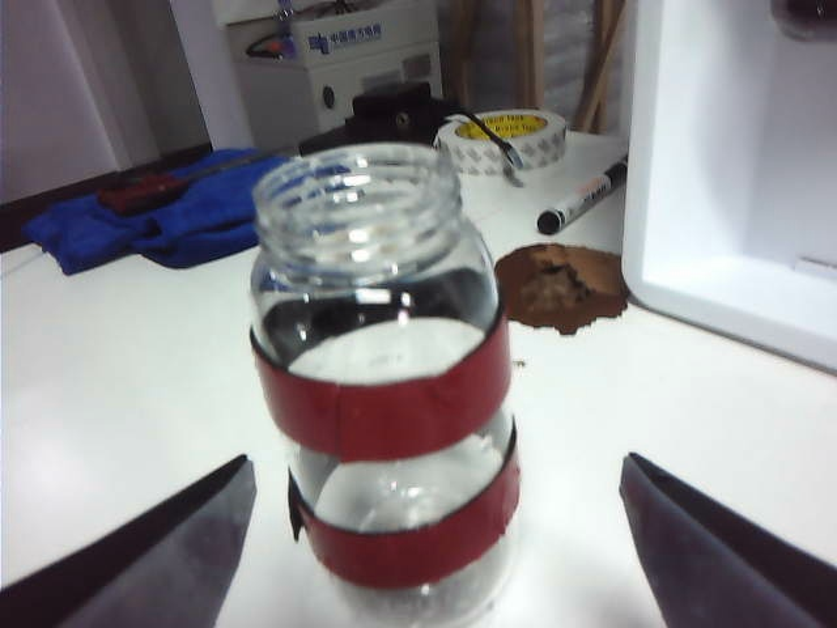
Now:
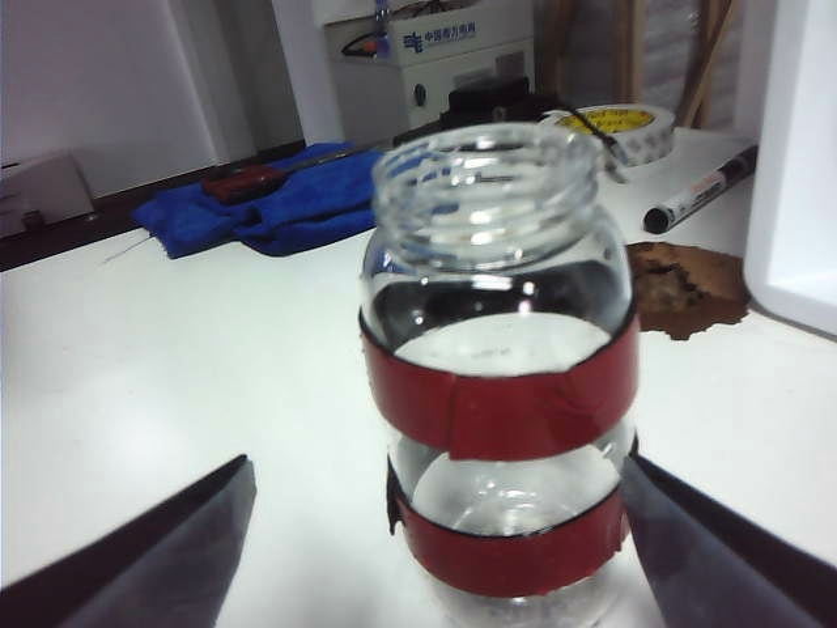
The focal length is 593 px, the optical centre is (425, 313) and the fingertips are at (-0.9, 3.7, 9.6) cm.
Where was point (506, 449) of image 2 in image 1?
[391, 450]
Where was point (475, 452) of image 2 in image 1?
[363, 455]
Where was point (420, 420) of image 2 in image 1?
[311, 430]
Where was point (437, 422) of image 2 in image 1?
[327, 430]
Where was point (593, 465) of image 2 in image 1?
[480, 455]
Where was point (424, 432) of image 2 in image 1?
[316, 441]
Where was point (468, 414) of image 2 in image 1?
[353, 420]
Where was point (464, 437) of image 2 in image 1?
[352, 442]
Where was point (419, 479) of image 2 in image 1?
[322, 486]
